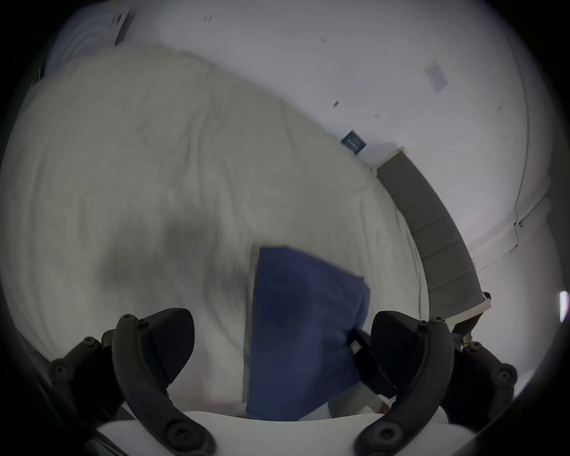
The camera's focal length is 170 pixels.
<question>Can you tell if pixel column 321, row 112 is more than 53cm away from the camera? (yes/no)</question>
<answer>yes</answer>
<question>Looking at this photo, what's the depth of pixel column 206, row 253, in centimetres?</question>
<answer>17cm</answer>
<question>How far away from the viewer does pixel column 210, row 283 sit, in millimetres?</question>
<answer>155mm</answer>
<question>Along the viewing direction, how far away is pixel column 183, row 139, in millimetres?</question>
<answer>211mm</answer>
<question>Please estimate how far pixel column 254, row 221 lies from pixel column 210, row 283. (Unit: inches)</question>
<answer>4in</answer>
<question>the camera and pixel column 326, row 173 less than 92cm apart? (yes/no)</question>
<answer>yes</answer>
